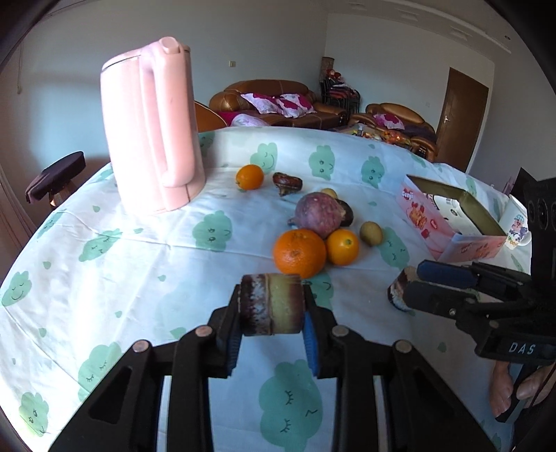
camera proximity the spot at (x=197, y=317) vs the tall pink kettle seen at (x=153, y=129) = The spot at (x=197, y=317)
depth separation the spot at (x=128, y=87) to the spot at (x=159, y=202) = 102 mm
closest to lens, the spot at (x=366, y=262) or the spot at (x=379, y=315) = The spot at (x=379, y=315)
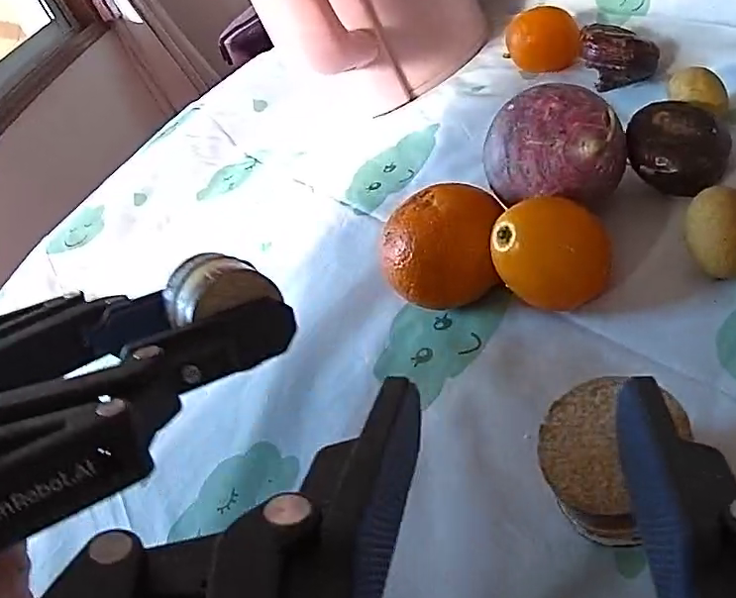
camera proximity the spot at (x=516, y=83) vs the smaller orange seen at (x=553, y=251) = The smaller orange seen at (x=553, y=251)
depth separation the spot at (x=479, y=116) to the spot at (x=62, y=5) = 1509 mm
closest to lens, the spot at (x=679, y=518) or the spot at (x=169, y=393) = The spot at (x=679, y=518)
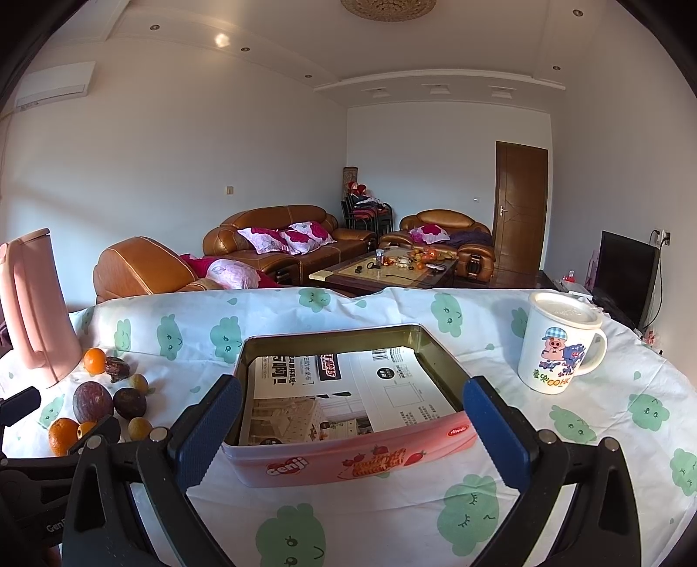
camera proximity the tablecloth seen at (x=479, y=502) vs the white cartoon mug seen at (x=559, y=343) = The tablecloth
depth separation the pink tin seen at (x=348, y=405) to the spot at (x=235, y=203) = 2432 mm
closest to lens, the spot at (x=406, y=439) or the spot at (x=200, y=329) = The spot at (x=406, y=439)
